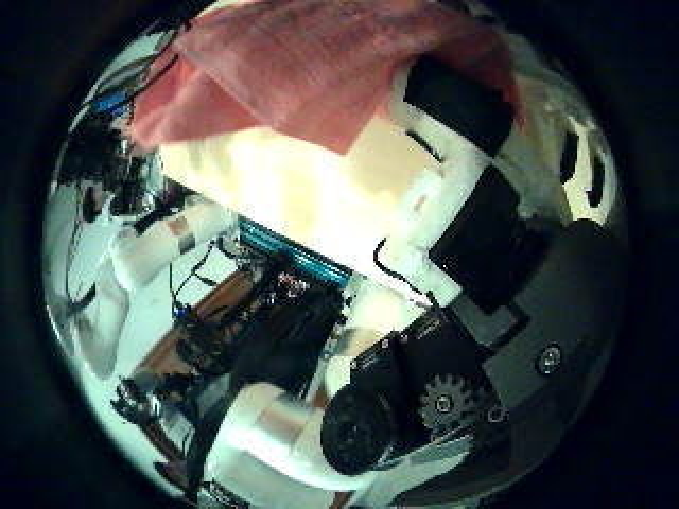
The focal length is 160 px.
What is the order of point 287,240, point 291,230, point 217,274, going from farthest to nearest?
point 217,274, point 287,240, point 291,230

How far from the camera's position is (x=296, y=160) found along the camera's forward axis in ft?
0.651

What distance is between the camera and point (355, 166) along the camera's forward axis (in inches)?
6.95

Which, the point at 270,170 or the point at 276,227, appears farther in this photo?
the point at 276,227

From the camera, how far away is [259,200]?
0.259 metres

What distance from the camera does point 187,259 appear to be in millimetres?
1464

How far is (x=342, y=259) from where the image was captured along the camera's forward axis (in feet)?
0.843

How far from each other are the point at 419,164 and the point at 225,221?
0.437m

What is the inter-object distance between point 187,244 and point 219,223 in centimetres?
9.8

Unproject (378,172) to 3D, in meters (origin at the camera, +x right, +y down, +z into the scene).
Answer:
(0.051, -0.090, 0.171)

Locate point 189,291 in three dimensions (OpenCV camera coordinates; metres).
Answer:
(-1.456, 0.416, 1.229)

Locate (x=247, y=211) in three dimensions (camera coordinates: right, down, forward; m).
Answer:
(-0.171, -0.077, 0.286)

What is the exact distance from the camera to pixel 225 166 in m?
0.249

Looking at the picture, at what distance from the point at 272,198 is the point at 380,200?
17.1 centimetres

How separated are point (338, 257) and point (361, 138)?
172mm

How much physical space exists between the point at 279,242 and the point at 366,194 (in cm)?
25.7

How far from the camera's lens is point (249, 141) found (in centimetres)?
20.5

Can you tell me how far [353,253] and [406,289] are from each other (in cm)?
10.4

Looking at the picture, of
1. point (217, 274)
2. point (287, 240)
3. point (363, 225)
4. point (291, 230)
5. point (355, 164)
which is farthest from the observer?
point (217, 274)

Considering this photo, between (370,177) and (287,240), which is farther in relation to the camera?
(287,240)

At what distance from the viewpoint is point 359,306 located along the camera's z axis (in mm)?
246

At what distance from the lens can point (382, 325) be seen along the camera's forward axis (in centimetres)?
20.5
